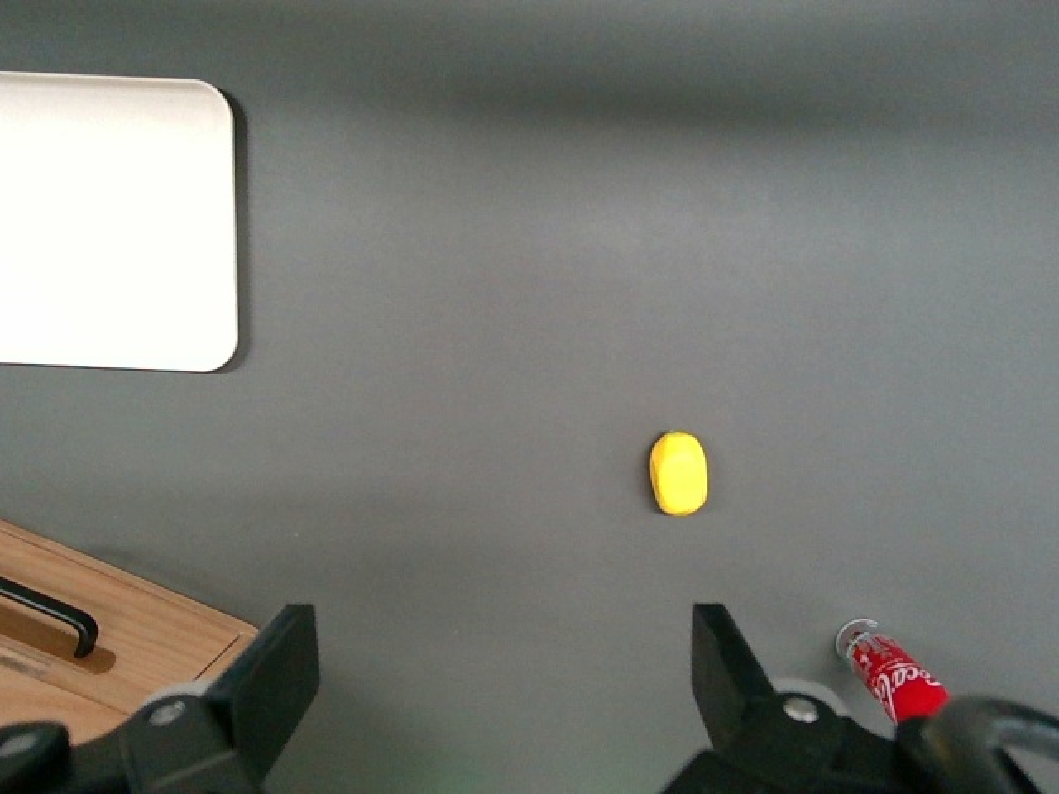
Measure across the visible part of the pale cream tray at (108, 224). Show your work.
Real span ≈ 27.0 cm
Opposite edges: (121, 76), (121, 369)
Span in the image = 369 - 76 = 293 px
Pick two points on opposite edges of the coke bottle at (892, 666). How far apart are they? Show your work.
Real span ≈ 4.9 cm
Opposite edges: (868, 691), (907, 652)
Span in the image = sqrt((907 - 868)^2 + (691 - 652)^2) = 55 px
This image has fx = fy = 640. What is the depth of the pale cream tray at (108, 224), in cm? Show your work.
Depth = focal length * real span / span in the image = 640 * 27.0 / 293 = 59.0 cm
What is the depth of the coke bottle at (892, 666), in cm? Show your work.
Depth = focal length * real span / span in the image = 640 * 4.9 / 55 = 57.0 cm
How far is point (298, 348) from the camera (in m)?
0.611
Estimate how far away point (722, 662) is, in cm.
11.0
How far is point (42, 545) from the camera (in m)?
0.629
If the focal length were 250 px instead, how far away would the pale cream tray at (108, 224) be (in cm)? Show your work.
Depth = focal length * real span / span in the image = 250 * 27.0 / 293 = 23.0 cm
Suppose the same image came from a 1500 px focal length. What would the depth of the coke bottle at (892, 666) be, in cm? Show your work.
Depth = focal length * real span / span in the image = 1500 * 4.9 / 55 = 133.6 cm
